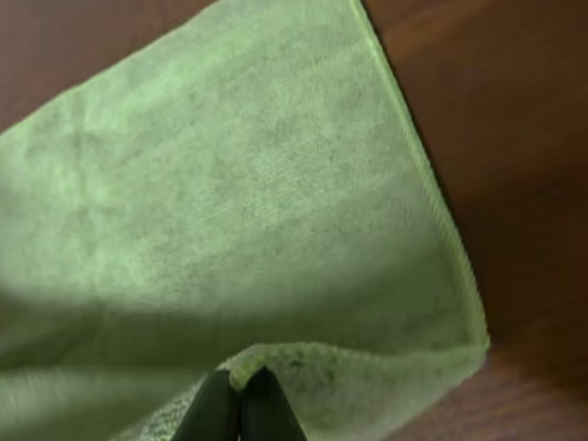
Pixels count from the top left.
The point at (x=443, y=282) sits 0.186 m from the camera.
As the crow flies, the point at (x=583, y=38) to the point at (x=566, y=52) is 0.006 m.
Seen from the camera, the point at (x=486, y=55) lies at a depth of 0.202 m.
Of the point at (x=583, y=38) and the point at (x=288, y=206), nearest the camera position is the point at (x=583, y=38).
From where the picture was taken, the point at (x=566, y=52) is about 0.189 m away.
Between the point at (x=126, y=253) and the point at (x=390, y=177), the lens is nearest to the point at (x=390, y=177).
